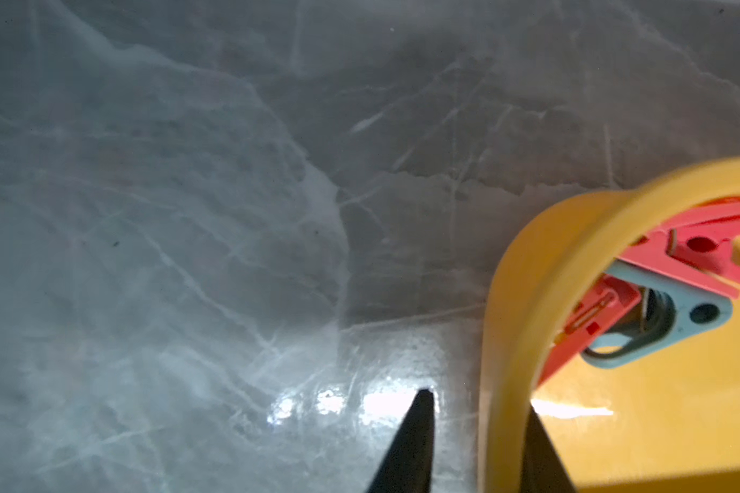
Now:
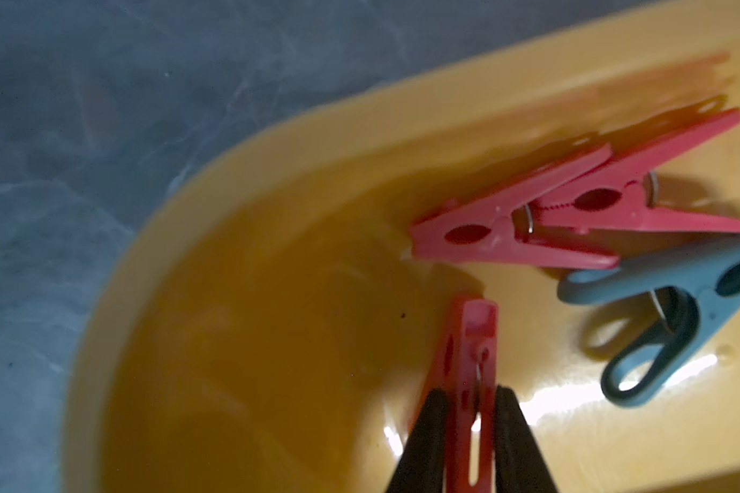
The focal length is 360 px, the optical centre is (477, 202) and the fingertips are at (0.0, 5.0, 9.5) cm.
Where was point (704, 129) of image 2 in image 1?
out of view
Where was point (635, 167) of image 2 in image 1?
[729, 230]
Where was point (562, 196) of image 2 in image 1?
[683, 233]
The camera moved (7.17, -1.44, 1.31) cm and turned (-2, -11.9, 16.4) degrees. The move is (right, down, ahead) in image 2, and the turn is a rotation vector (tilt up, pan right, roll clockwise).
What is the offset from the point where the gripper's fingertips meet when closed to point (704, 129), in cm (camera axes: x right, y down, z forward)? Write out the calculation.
Match in image 1: out of view, so can't triangulate
Estimated depth ≈ 9.4 cm
Right of the camera = (x - centre x) * depth / focal length = (704 - 477) * 9.4 / 360 = 5.9 cm
Down from the camera = (y - centre y) * depth / focal length = (129 - 202) * 9.4 / 360 = -1.9 cm
From the fingertips = (right, down, depth) - fingertips = (5.9, -1.9, 9.4) - (0.0, 5.0, 9.5) = (5.9, -6.9, -0.1) cm
Between the fingers? no
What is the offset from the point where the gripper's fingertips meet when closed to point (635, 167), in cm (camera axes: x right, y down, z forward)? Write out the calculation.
Match in image 1: (729, 230)
Lens distortion: small
Corrected for the turn = (729, 230) rotated by (2, 11.9, -16.4) degrees = (856, 123)
Parallax in x = 856 - 635 = 221 px
Pixels from centre = 856 - 477 = 379 px
Depth = (focal length * move right - pixels from centre * move ahead) / parallax = (360 * 7.17 - 379 * 1.31) / 221 = (2581.2 - 496.49) / 221 = 2084.71 / 221 = 9.4 cm
Right of the camera = (x - centre x) * depth / focal length = (635 - 477) * 9.4 / 360 = 4.1 cm
Down from the camera = (y - centre y) * depth / focal length = (167 - 202) * 9.4 / 360 = -0.9 cm
From the fingertips = (right, down, depth) - fingertips = (4.1, -0.9, 9.4) - (0.0, 5.0, 9.5) = (4.1, -5.9, -0.1) cm
Between the fingers? no
